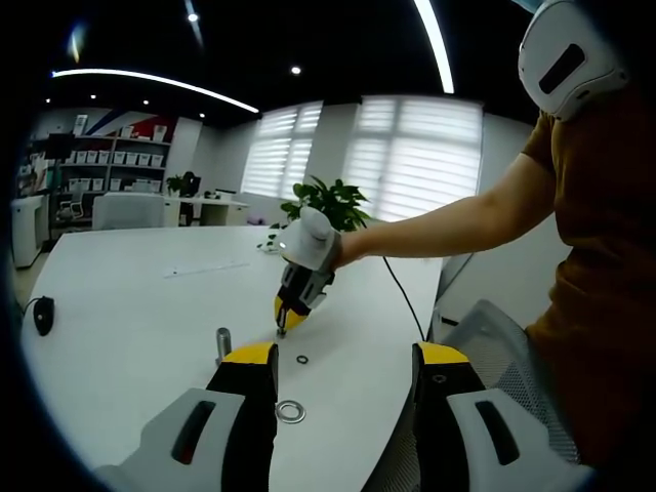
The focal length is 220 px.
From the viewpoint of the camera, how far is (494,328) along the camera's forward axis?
0.248 meters

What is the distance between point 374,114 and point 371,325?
2.906m

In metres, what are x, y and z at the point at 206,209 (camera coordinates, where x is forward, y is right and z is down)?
(2.644, -1.875, -0.591)

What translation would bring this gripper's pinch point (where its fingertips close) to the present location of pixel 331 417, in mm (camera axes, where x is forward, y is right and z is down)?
(94, -12, 145)

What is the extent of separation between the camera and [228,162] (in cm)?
420.4

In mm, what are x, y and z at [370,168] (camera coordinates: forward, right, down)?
(2612, 406, -1052)

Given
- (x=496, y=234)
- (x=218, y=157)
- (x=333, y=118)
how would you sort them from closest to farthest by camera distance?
1. (x=496, y=234)
2. (x=333, y=118)
3. (x=218, y=157)

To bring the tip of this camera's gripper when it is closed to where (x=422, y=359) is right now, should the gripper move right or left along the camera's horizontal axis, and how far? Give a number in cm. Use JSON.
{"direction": "right", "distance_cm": 3.6}

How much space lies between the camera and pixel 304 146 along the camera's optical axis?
10.318ft

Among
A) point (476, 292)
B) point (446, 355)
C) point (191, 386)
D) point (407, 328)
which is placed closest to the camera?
point (446, 355)

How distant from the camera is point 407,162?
7.785ft

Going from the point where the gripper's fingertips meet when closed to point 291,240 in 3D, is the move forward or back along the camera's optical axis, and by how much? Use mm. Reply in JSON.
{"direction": "forward", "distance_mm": 162}

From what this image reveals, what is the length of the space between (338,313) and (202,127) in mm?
5565

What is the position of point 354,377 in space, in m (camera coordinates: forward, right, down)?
(0.292, 0.024, 0.193)

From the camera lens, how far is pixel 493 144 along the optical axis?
179.0cm

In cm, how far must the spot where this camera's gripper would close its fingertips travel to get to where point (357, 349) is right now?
28.4

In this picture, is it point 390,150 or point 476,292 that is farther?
point 390,150

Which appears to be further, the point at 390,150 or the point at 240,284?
the point at 390,150

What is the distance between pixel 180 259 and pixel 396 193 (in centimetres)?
236.9

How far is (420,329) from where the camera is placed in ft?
1.566

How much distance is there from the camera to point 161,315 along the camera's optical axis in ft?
0.945

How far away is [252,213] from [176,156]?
2.390m

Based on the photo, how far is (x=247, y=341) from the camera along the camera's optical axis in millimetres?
315

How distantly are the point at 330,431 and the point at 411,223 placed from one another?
0.296m

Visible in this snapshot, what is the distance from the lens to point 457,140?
2.031 m

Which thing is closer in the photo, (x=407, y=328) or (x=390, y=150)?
(x=407, y=328)

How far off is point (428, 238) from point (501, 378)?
222 mm
